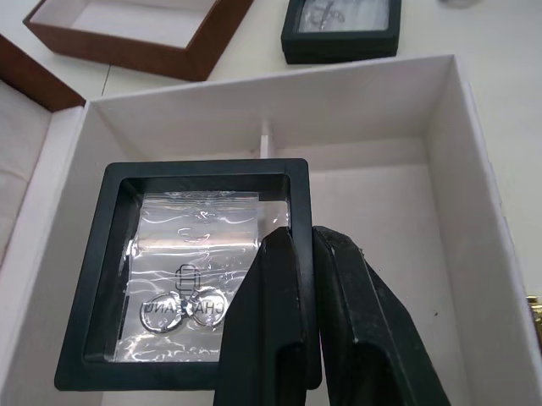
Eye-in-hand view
Q: Tell me the distance from the viewpoint to pixel (x=165, y=233). No need to be exact.
A: 106 mm
Q: Quick one: how much further out is pixel (x=141, y=148) than pixel (x=294, y=199)? No need to be exact.
A: 83 mm
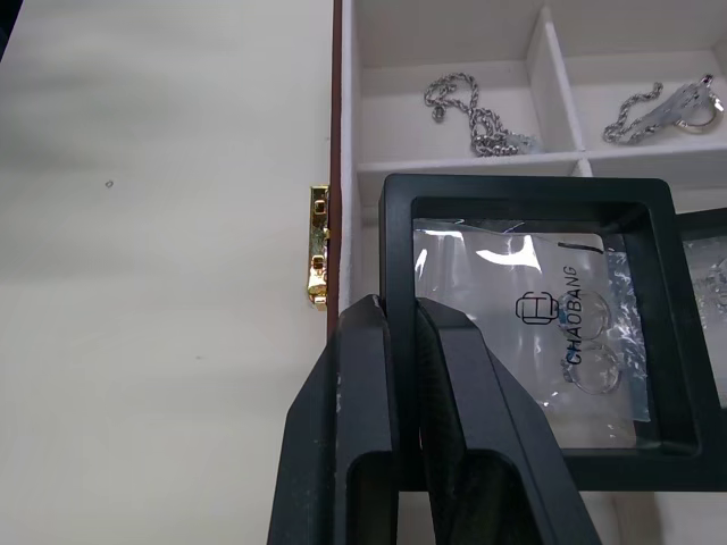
Q: Tell me the distance from the viewpoint to pixel (x=626, y=258). No need to be exact.
A: 110 mm
Q: Quick one: how much further out is pixel (x=694, y=123) than pixel (x=297, y=446)? No need to be exact.
A: 119 mm
